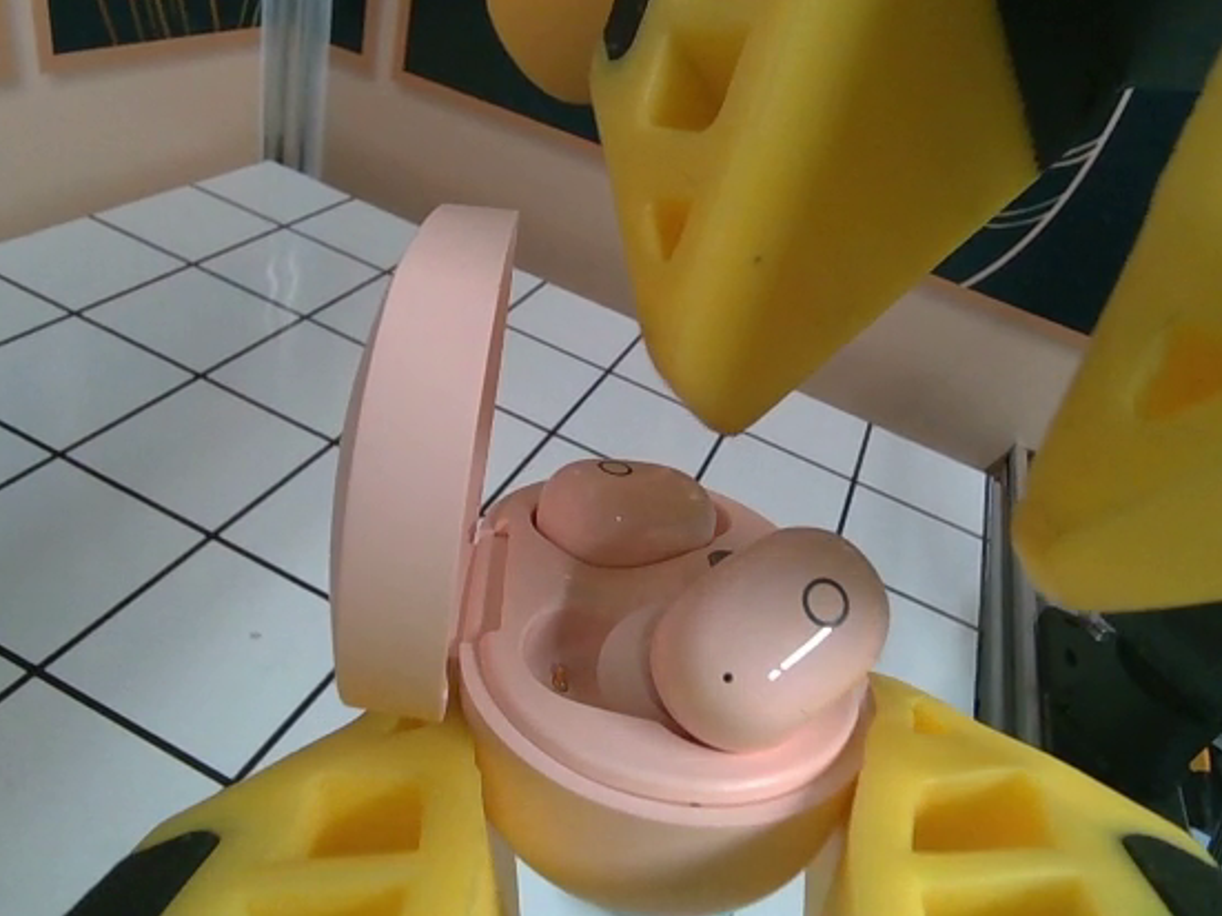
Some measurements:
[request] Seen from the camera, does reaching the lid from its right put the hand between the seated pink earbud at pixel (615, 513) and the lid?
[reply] yes
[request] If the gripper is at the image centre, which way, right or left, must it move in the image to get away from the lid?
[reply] right
